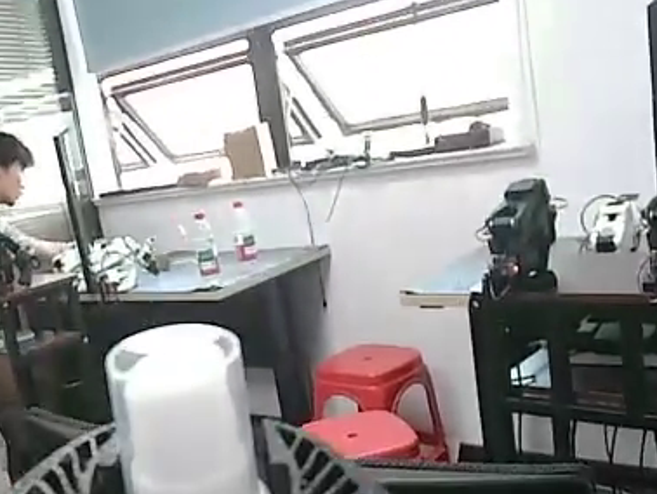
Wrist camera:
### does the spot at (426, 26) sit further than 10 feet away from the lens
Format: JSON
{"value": false}

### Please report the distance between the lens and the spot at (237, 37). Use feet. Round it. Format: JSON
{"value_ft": 9}

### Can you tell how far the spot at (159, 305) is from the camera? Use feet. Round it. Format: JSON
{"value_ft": 8}

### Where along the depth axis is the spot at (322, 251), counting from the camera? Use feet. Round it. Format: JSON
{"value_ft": 8}

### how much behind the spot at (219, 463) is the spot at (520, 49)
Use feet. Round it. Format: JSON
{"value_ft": 7}

